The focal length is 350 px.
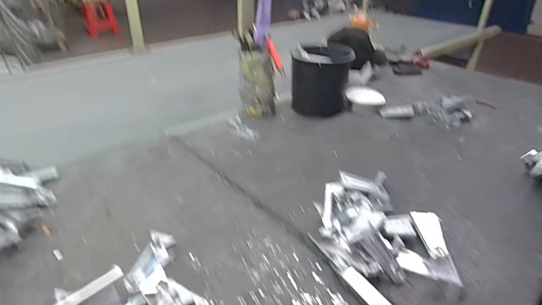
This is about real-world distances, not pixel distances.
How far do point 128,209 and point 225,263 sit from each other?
234mm

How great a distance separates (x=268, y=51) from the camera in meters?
0.973

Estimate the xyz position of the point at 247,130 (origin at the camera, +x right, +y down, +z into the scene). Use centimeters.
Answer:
(-6.3, -6.0, 95.5)

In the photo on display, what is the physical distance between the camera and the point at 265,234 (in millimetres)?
629

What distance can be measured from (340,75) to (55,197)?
2.505 feet

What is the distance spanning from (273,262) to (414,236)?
0.241 m

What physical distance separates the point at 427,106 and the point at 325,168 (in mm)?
459

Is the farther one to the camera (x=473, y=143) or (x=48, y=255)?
(x=473, y=143)

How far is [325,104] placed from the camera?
1.050 m

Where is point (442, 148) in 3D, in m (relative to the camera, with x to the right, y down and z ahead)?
(0.437, -0.011, 0.901)

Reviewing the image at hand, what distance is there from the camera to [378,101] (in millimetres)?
1114

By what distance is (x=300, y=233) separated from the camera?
0.624 metres

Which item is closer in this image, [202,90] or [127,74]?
[202,90]

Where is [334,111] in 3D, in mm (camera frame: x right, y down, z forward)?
(194, -125, 1083)

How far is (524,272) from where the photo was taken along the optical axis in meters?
0.565

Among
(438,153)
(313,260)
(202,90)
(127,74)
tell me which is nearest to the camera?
(313,260)

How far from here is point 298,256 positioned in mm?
585

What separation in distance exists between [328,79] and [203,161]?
426mm

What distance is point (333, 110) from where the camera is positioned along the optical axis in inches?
42.45

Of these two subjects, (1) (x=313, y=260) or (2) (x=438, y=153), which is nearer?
(1) (x=313, y=260)

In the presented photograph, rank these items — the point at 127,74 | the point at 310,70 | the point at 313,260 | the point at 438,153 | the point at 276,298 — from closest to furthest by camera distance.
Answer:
the point at 276,298, the point at 313,260, the point at 438,153, the point at 310,70, the point at 127,74

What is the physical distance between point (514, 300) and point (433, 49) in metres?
1.193

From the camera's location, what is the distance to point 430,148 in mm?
905
